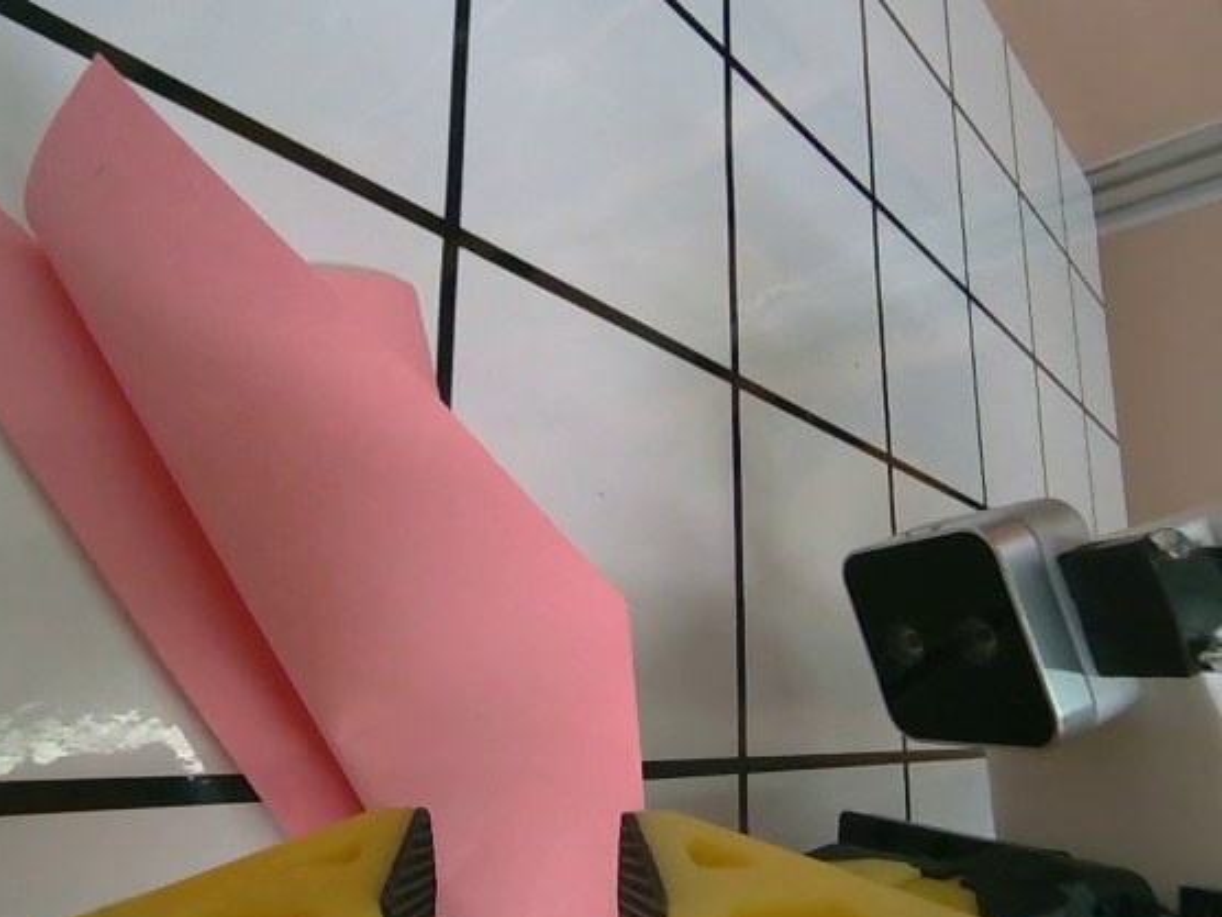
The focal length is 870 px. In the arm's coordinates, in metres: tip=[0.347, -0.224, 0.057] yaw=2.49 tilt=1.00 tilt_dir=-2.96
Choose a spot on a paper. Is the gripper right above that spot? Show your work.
Paper: at (223, 407)
Spot straight below the gripper: (287, 814)
Offset right in the picture ≈ -0.016 m
Offset up in the picture ≈ 0.058 m
Picture right, in the arm's axes = (cos(yaw), sin(yaw)) = (cos(2.49), sin(2.49)) = (-0.795, 0.606)
Picture up, in the arm's axes = (-sin(yaw), cos(yaw)) = (-0.606, -0.795)
Move = offset right · picture right + offset up · picture up = -0.016 · (-0.795, 0.606) + 0.058 · (-0.606, -0.795) = (-0.022, -0.056) m
Goal = tip + move = (0.347, -0.224) + (-0.022, -0.056) = (0.325, -0.280) m
Distance to move = √((-0.022)² + (-0.056)²) = 0.060 m
Lined up (within 0.02 m)? 0.060 ≥ 0.02, so no
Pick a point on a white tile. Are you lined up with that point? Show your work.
White tile: at (594, 108)
Spot straight below the gripper: (287, 814)
Offset right in the picture ≈ 0.068 m
Offset up in the picture ≈ 0.153 m
Picture right, in the arm's axes = (cos(yaw), sin(yaw)) = (cos(2.49), sin(2.49)) = (-0.795, 0.606)
Picture up, in the arm's axes = (-sin(yaw), cos(yaw)) = (-0.606, -0.795)
Move = offset right · picture right + offset up · picture up = 0.068 · (-0.795, 0.606) + 0.153 · (-0.606, -0.795) = (-0.147, -0.080) m
Goal = tip + move = (0.347, -0.224) + (-0.147, -0.080) = (0.200, -0.304) m
Distance to move = √((-0.147)² + (-0.080)²) = 0.167 m
Lined up (within 0.02 m)? 0.167 ≥ 0.02, so no
